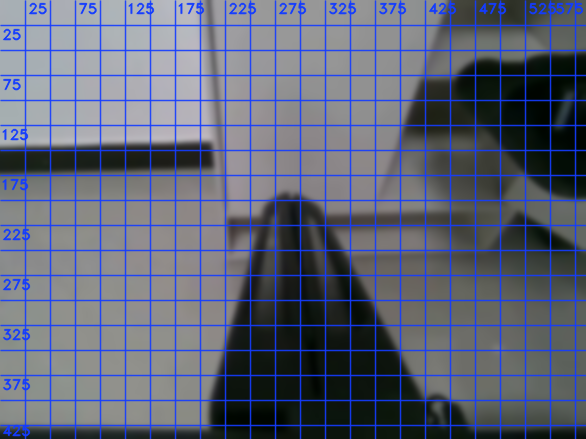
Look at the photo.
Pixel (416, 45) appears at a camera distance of 15.2 inches.
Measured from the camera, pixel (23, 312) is 21.7 inches away.
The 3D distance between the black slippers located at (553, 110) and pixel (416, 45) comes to 5.1 inches.
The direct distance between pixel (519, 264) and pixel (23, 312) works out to 31.2 inches.
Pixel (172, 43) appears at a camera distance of 22.5 inches.
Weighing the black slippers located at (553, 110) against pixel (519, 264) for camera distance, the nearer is the black slippers located at (553, 110).
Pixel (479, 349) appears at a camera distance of 23.4 inches.
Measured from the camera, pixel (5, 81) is 22.6 inches away.
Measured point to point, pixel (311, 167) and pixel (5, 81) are 19.5 inches apart.
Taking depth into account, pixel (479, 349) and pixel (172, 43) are 24.8 inches apart.
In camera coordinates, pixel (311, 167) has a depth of 19.3 inches.
